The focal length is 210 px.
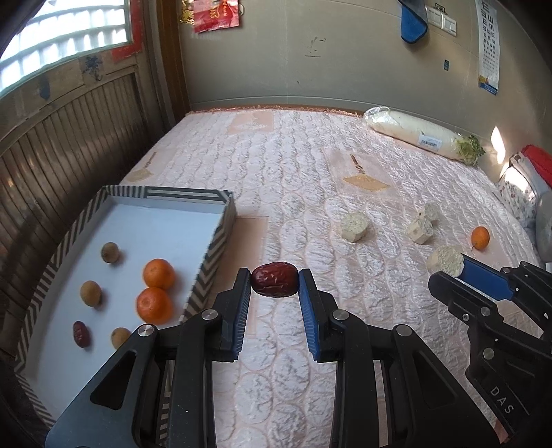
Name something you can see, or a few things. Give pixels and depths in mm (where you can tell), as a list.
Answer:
- wooden slat wall [69,145]
- dark red date [275,283]: 113 mm
- striped box [210,255]: 176 mm

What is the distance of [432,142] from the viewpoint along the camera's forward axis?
352mm

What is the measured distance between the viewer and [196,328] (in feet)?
0.227

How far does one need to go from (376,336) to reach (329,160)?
31.1cm

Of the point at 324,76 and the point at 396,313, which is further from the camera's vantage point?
the point at 324,76

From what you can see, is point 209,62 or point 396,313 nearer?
point 396,313

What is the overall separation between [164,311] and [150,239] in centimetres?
10.9

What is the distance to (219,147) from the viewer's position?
1.230 feet

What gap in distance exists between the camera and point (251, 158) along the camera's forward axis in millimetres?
338

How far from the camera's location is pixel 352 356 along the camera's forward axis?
56 millimetres

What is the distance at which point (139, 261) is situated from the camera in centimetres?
20.2

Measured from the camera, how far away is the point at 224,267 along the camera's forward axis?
0.201 metres

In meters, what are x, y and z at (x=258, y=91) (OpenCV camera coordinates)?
(-0.051, -0.482, 0.655)

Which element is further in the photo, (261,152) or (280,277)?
(261,152)

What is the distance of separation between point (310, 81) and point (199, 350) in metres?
0.798

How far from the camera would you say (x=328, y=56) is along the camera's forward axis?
537 millimetres

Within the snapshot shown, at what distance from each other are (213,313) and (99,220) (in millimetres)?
291

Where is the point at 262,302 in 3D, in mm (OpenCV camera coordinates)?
(-10, 68, 176)
